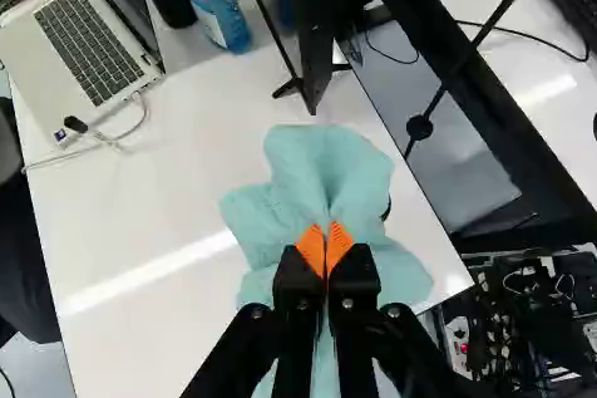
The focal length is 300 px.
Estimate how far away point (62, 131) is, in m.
0.518
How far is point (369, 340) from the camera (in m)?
0.114
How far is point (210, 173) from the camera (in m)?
0.509
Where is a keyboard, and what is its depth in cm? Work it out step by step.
Position in the image: (92, 52)
Opposite edges: (64, 61), (110, 30)
Apparent span = √((110 - 64)² + (61 - 30)²) = 55 px
Real span ≈ 10.2 cm
Distance = focal length × real span / apparent span = 300 × 10.2 / 55 = 55.6 cm
